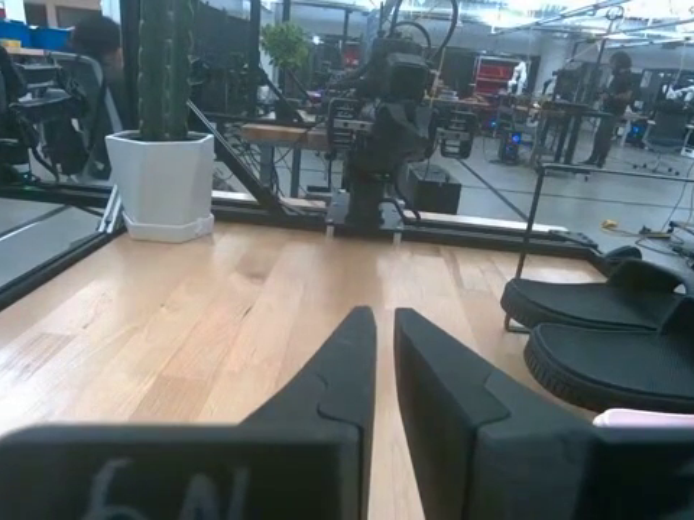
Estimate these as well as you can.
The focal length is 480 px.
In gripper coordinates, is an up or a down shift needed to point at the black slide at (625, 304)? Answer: down
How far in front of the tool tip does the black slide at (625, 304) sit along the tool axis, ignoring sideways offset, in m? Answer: around 0.285 metres
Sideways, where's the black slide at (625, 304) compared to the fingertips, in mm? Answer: 241 millimetres right
